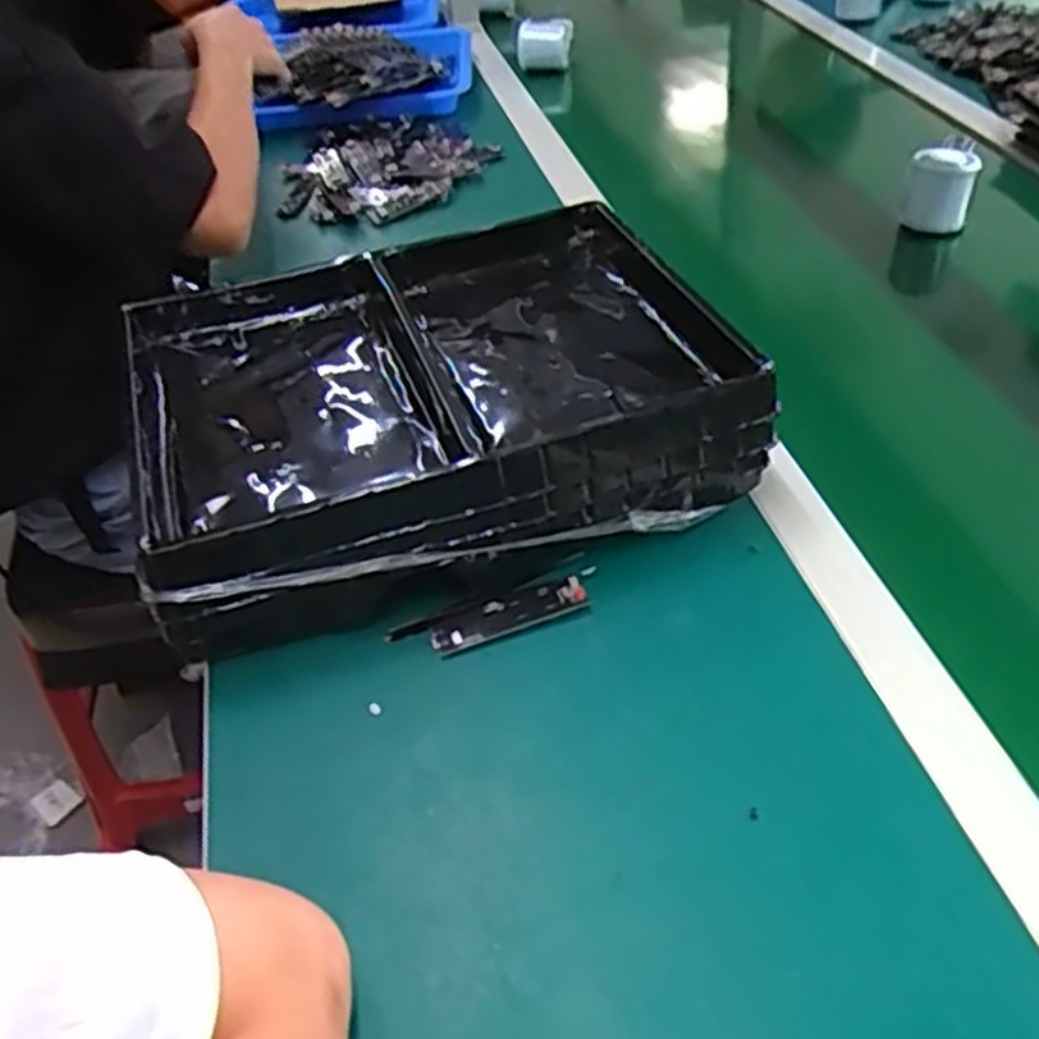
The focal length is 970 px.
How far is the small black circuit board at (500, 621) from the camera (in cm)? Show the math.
Endpoints: (388, 640), (578, 575)
Real size: about 11.8 cm
Apparent size = sqrt((578 - 388)^2 + (640 - 575)^2) = 201 px
Distance from the camera = focal length * real size / apparent size = 970 * 11.8 / 201 = 56.9 cm
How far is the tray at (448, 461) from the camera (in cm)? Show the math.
Endpoints: (140, 510), (774, 366)
Real size: about 44.6 cm
Apparent size = sqrt((774 - 140)^2 + (510 - 366)^2) = 650 px
Distance from the camera = focal length * real size / apparent size = 970 * 44.6 / 650 = 66.6 cm
